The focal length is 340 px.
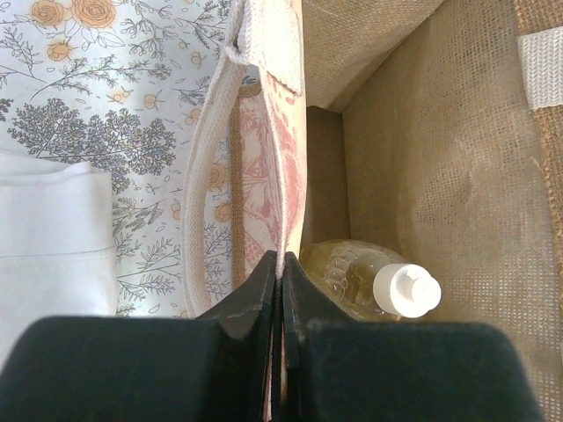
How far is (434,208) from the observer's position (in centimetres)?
24.5

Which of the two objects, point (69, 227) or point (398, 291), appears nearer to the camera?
point (398, 291)

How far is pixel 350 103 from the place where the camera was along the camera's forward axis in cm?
35.7

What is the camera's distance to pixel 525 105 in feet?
0.61

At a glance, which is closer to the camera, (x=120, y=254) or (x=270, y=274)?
(x=270, y=274)

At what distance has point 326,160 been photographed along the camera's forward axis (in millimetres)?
375

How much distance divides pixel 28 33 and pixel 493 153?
40.7 centimetres

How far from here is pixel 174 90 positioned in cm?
35.0

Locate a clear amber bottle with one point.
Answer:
(347,268)

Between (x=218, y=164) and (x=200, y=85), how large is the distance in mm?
87

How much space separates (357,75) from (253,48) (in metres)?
0.20

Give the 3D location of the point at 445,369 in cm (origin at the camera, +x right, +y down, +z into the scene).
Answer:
(1.5, 1.4, 3.1)

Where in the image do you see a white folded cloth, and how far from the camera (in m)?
(53, 220), 0.285 m

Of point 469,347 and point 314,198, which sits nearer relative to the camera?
point 469,347

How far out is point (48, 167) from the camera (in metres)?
0.31

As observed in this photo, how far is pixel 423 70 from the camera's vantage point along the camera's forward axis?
249 millimetres

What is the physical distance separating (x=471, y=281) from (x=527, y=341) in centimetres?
4.4

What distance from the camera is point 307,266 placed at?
0.785 ft

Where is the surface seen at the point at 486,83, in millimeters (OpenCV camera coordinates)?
(126, -84, 212)
